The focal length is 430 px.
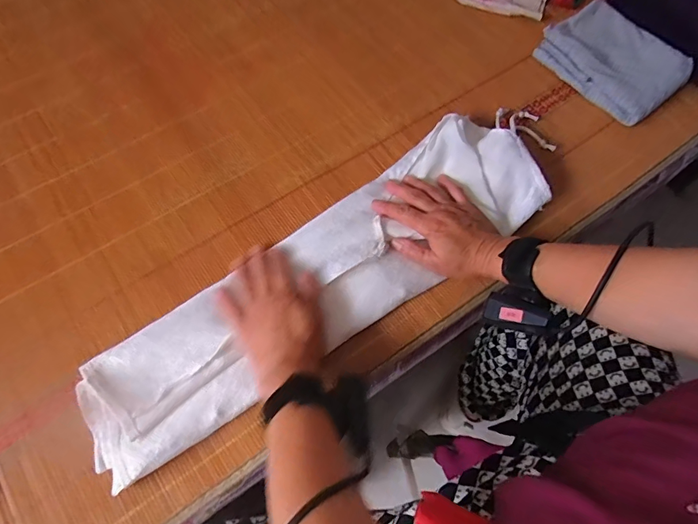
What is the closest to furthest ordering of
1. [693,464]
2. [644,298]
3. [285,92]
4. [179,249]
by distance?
[693,464], [644,298], [179,249], [285,92]

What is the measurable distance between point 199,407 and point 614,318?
39.2 centimetres

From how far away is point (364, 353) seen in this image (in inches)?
18.23

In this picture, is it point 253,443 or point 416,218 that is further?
point 416,218

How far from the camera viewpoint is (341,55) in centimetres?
64.8

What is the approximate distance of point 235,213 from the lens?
0.548m

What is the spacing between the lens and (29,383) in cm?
45.7

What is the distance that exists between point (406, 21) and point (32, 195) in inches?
22.86

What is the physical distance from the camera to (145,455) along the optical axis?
0.414 metres

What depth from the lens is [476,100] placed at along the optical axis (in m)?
0.629

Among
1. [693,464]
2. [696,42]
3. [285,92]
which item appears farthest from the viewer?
[696,42]

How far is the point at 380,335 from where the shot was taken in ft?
1.558

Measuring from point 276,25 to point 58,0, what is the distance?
0.347 meters

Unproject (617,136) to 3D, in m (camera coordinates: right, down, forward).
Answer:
(0.367, -0.171, 0.594)

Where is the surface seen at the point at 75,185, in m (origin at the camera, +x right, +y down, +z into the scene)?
(-0.353, -0.099, 0.556)

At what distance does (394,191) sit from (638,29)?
0.454 meters

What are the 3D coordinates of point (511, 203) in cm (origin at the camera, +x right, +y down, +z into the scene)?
(20.2, -7.2, 53.7)

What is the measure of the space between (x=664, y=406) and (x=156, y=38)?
76.0cm

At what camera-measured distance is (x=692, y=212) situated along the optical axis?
1.292 m

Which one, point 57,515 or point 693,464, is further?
point 57,515

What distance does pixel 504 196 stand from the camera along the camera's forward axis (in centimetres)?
53.8

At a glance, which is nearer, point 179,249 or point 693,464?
point 693,464

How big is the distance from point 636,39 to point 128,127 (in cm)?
73.7
